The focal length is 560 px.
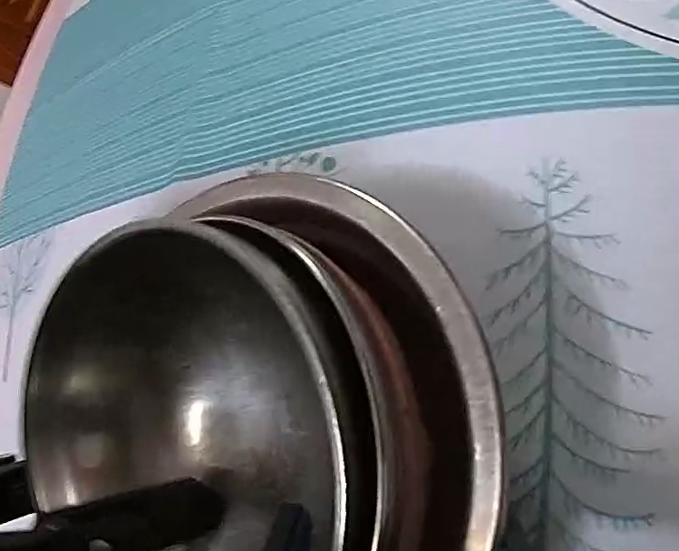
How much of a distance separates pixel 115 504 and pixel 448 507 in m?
0.089

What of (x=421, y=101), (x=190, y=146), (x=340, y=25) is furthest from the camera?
(x=190, y=146)

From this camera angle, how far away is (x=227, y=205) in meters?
0.151

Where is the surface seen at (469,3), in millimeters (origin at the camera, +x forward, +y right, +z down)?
(193, 46, -107)

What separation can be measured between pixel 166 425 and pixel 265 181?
7.2 centimetres

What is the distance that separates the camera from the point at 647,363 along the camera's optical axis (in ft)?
0.423

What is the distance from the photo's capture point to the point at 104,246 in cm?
12.9

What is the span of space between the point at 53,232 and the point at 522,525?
31.1 centimetres

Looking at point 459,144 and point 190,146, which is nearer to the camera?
point 459,144

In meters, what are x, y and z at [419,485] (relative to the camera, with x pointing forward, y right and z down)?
(0.096, 0.014, 0.038)

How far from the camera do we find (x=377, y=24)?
0.705 ft

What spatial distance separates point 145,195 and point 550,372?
8.24 inches

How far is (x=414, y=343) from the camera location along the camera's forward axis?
0.353ft

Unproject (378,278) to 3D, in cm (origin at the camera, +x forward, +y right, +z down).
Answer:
(11.8, 0.8, 0.1)

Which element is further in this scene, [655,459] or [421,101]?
[421,101]

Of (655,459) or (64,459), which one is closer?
(655,459)

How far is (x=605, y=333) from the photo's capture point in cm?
13.7

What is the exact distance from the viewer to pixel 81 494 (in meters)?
0.145

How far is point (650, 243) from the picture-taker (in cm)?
13.7

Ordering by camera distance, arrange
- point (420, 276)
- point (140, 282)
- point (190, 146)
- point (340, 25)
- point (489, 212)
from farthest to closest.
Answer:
point (190, 146)
point (340, 25)
point (489, 212)
point (140, 282)
point (420, 276)

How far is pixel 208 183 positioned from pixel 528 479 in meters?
0.178

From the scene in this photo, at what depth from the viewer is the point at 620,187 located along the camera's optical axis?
14.5 centimetres

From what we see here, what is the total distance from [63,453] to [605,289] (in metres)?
0.162
